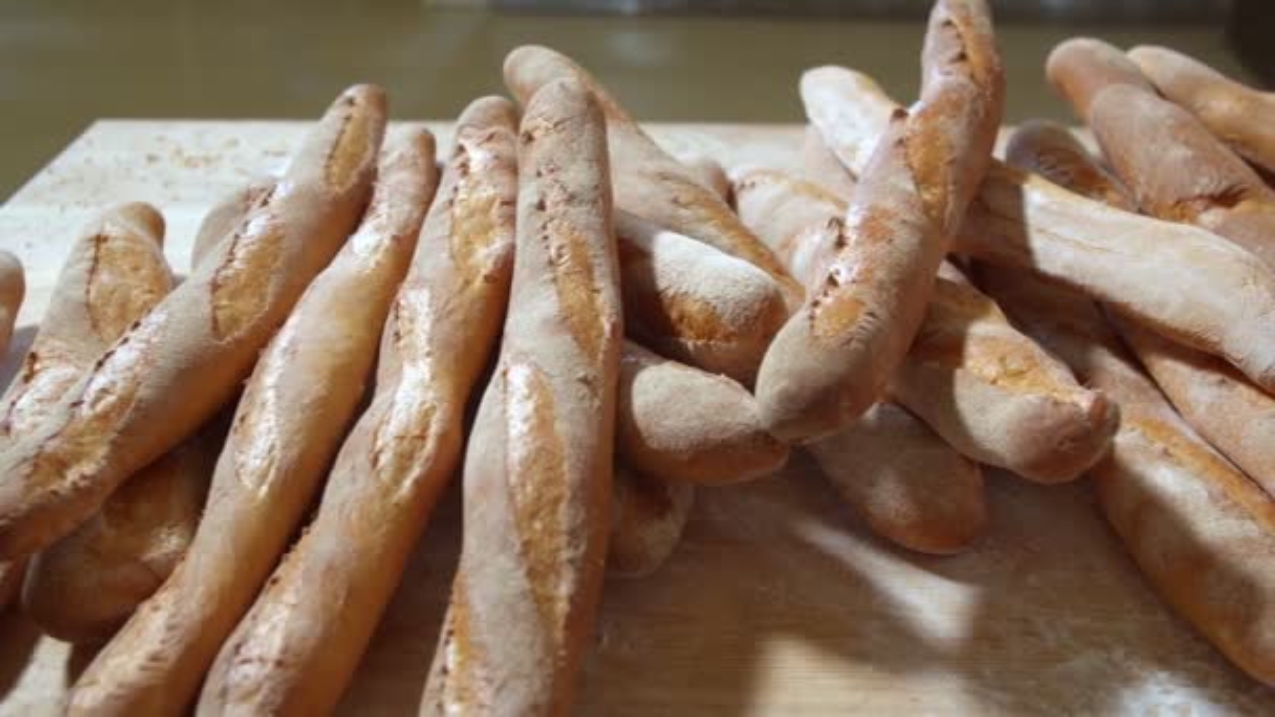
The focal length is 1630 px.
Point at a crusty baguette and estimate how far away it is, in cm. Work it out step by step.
Pixel: (1167, 483)
Edges: (1003, 269), (1271, 680)
Span in the image = √((1271 − 1003)² + (680 − 269)²) = 491 px
Actual span ≈ 29.0 cm
Distance from the camera = focal length × actual span ÷ span in the image = 1630 × 29.0 ÷ 491 = 96.3 cm
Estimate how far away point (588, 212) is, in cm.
99.8
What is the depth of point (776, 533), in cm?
101.9
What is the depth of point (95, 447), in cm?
93.0
